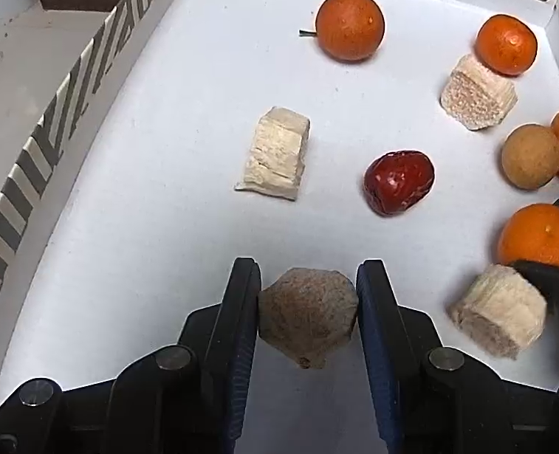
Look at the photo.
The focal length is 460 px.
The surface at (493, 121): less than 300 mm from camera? yes
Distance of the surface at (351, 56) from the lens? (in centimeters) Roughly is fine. 19 cm
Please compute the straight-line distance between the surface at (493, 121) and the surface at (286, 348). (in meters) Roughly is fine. 0.13 m
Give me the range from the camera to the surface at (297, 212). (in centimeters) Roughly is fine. 16 cm
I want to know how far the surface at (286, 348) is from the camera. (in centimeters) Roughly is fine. 11 cm
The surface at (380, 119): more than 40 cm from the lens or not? no
